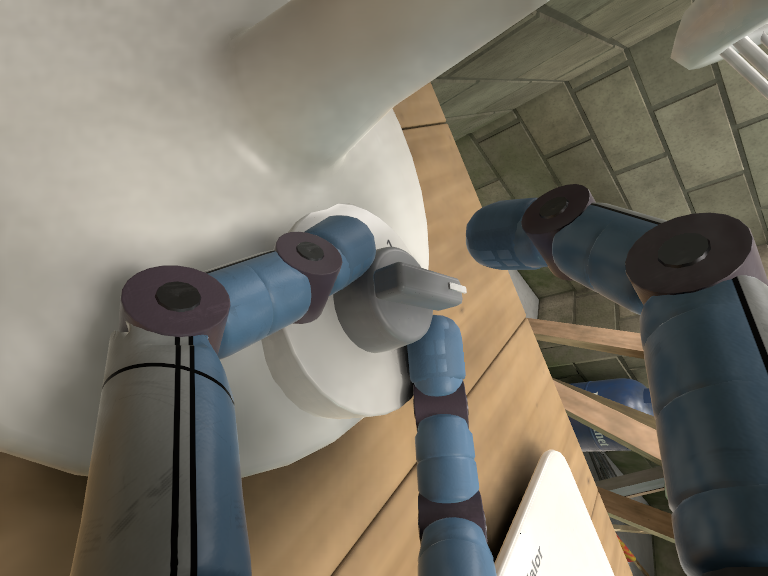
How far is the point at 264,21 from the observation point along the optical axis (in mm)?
114

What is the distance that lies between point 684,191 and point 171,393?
215.4cm

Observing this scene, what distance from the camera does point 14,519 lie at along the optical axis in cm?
9.7

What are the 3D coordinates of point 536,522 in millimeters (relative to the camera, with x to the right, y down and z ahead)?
(77, 118, 226)

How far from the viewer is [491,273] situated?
298mm

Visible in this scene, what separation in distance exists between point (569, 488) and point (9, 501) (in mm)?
262

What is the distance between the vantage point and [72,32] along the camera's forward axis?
0.103 m

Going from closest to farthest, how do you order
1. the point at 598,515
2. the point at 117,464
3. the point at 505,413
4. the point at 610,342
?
1. the point at 117,464
2. the point at 505,413
3. the point at 598,515
4. the point at 610,342

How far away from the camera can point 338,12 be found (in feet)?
0.319

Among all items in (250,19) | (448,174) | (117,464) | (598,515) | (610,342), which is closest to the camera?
(117,464)

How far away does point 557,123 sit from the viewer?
1.722 m

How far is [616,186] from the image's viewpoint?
185.0 cm

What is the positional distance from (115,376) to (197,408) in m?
0.014

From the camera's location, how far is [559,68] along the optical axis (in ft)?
4.190

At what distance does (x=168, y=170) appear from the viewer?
109mm

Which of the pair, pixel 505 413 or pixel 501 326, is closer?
pixel 505 413

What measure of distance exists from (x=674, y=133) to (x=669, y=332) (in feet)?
6.394

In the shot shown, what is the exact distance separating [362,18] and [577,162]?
194.5 cm

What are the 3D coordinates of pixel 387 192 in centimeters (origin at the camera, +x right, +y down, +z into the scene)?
(0.1, -3.9, 18.2)

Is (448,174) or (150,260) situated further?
(448,174)

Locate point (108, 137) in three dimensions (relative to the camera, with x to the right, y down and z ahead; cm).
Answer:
(-6.3, -3.4, 10.2)

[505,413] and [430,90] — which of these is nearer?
[505,413]

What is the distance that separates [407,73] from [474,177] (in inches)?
78.49
